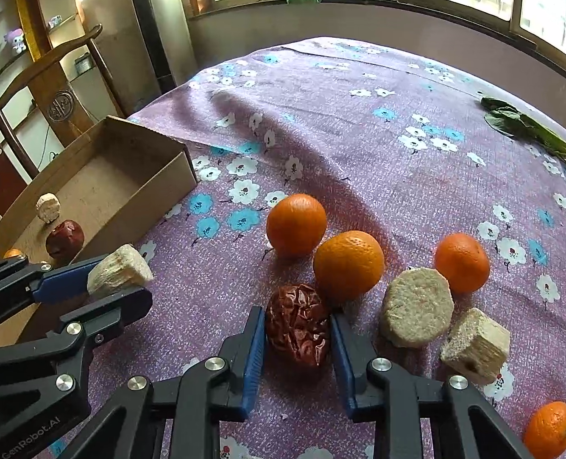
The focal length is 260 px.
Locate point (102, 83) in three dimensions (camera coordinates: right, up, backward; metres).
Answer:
(-1.287, 1.062, -1.304)

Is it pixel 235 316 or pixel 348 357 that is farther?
pixel 235 316

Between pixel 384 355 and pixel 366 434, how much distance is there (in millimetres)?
41

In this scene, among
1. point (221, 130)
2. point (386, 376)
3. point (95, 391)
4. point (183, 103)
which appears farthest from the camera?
point (183, 103)

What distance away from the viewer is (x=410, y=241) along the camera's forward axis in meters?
0.147

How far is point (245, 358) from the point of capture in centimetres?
8.0

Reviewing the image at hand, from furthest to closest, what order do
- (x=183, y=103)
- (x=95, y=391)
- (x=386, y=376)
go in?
(x=183, y=103), (x=95, y=391), (x=386, y=376)

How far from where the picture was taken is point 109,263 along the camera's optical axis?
0.113m

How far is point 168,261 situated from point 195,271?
24 mm

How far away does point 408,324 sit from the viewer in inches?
3.61

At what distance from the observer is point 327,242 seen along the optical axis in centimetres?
11.9

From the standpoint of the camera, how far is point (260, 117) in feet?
0.737

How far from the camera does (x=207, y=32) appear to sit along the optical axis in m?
1.401

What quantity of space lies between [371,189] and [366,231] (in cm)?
4.5

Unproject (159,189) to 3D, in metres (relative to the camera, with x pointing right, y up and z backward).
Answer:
(-0.090, 0.030, -0.173)

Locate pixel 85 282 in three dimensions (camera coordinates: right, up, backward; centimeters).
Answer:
(-11.5, -2.8, -11.7)

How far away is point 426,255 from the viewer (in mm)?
139

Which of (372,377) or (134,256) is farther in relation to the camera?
(134,256)

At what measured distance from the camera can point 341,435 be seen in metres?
0.089

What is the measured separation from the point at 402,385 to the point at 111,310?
0.123 m

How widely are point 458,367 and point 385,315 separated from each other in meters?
0.046

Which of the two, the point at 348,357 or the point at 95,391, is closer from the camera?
the point at 348,357

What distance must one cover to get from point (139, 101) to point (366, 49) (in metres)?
1.971
